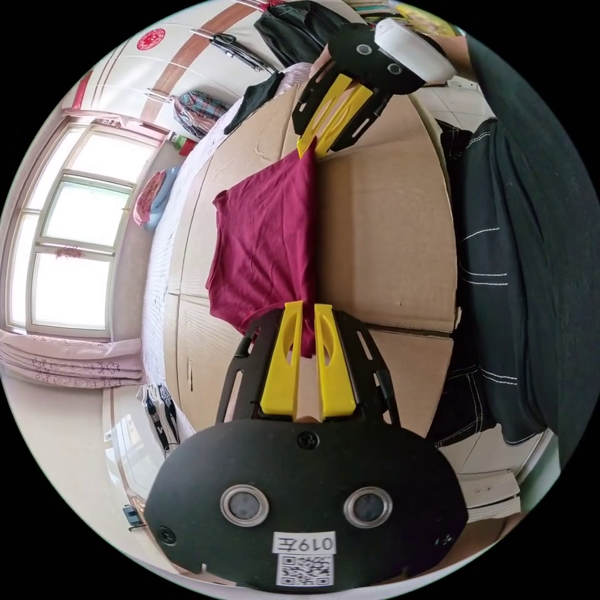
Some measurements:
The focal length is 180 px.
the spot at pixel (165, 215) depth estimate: 142.4 centimeters
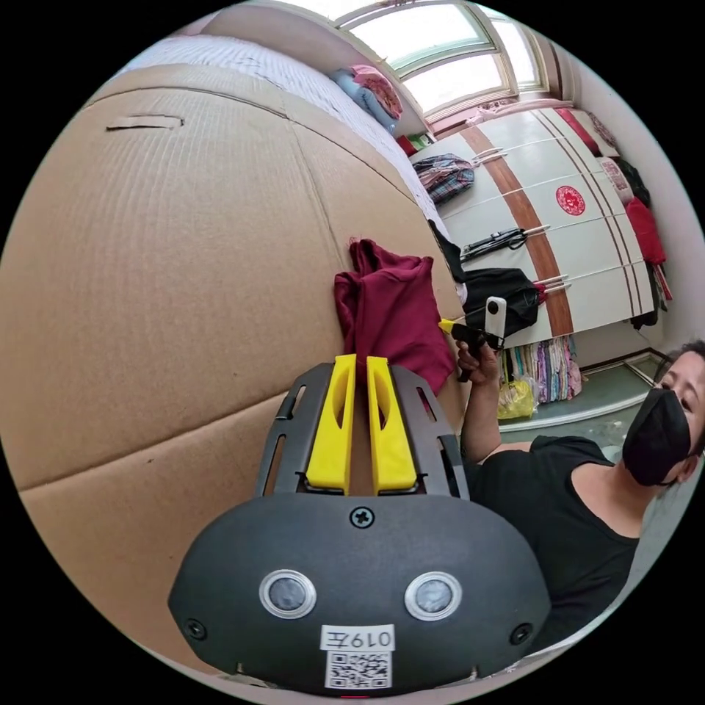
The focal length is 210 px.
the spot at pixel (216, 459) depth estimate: 12.3 centimeters
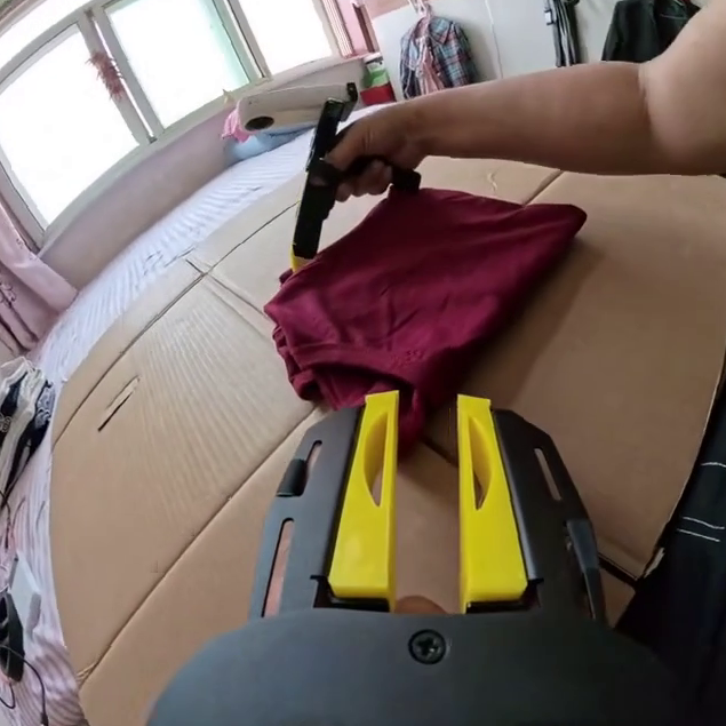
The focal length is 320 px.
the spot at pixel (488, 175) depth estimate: 52.2 centimeters
